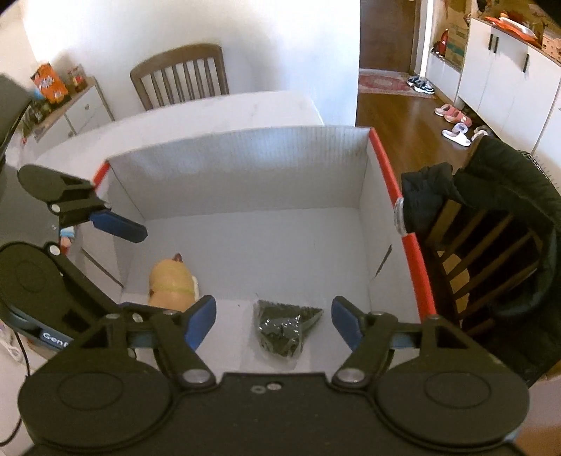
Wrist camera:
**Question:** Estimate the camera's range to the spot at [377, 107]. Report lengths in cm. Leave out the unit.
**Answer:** 181.6

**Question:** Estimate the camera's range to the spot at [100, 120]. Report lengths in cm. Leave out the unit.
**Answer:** 101.0

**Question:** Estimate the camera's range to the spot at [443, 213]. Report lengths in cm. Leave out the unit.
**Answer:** 50.3

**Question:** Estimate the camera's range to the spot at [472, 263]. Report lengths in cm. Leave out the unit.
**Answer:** 46.0

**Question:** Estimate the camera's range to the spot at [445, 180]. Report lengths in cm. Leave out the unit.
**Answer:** 44.8

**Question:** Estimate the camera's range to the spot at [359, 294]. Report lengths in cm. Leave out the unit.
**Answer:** 23.2

